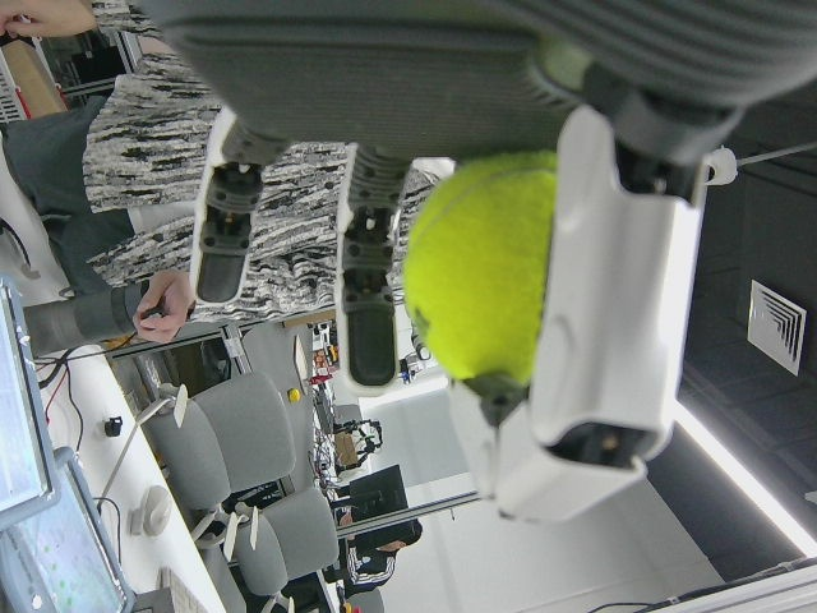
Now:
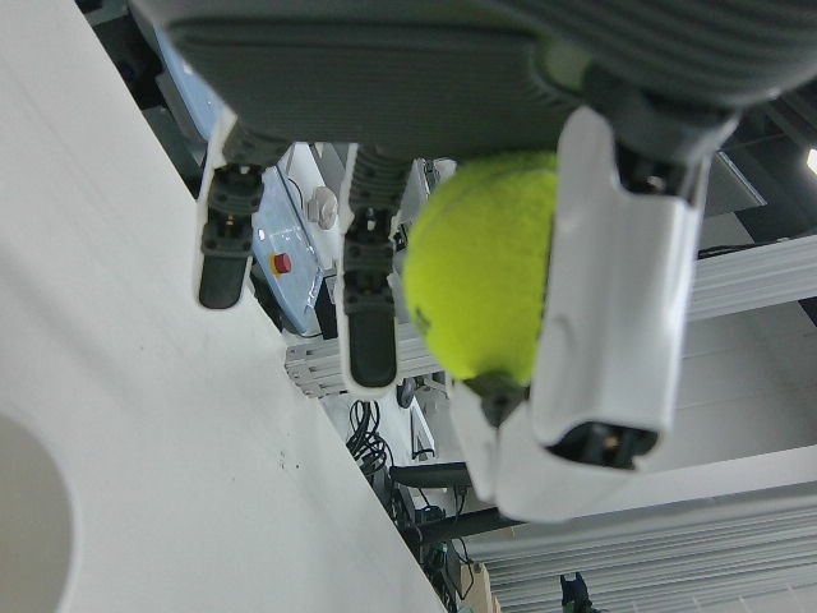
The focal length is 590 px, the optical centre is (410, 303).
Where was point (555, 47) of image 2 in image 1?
on the gripper
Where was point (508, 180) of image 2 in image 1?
moved
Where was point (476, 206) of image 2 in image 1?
moved
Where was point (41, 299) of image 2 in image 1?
out of view
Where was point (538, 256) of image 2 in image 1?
moved
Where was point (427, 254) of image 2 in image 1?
moved
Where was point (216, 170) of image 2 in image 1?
on the gripper
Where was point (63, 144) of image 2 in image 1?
out of view
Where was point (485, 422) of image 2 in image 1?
on the gripper
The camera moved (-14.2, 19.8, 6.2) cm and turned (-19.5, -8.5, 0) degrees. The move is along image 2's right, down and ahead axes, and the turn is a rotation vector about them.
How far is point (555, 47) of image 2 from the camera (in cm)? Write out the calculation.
Match in image 1: it moves with the camera, so can't triangulate
Depth by eye ≈ 8.1 cm
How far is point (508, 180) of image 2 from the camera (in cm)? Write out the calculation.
Match in image 1: it moved, so can't triangulate
Depth by eye ≈ 11.1 cm
